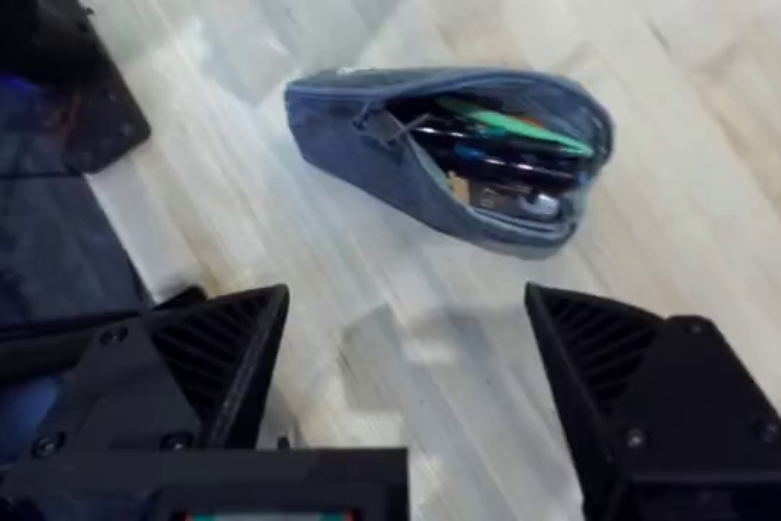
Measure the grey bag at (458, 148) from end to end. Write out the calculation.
True size ≈ 22.0 cm
Opposite edges: (288, 112), (593, 177)
Size in the image = √((593 - 288)² + (177 - 112)²) = 312 px
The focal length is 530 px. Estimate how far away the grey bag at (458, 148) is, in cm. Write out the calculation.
Distance = focal length × true size / size in the image = 530 × 22.0 / 312 = 37.4 cm
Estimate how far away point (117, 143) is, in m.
0.44
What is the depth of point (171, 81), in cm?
44.4
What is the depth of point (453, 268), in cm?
41.5
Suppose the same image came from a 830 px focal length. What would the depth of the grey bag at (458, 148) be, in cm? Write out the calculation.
Distance = focal length × true size / size in the image = 830 × 22.0 / 312 = 58.5 cm
